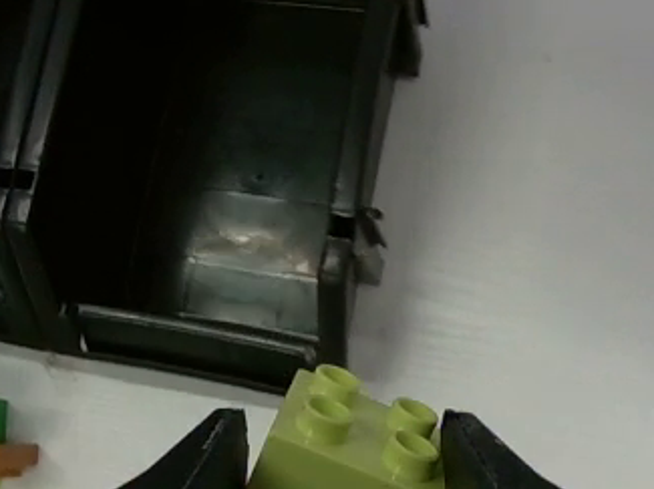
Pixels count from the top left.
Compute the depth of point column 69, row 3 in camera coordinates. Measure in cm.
28.5

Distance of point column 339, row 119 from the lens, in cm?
33.8

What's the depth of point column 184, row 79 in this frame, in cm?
35.5

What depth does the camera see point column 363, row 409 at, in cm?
14.4

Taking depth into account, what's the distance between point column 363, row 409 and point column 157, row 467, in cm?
4.5

